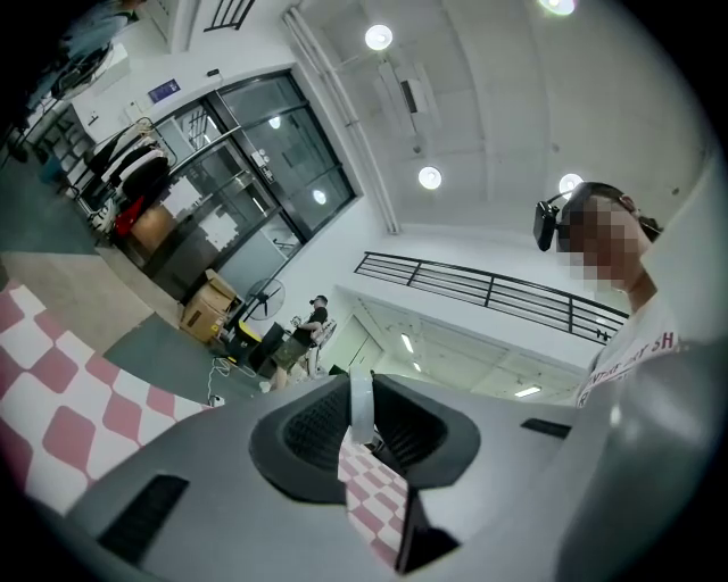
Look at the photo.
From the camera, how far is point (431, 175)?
I'd say 125.5 in.
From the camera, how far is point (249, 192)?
I'd say 97.9 in.
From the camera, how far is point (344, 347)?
I'd say 197.7 in.
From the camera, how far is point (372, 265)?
I'd say 168.5 in.
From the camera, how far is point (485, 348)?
I'd say 106.1 in.
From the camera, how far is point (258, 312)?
I'd say 106.0 in.
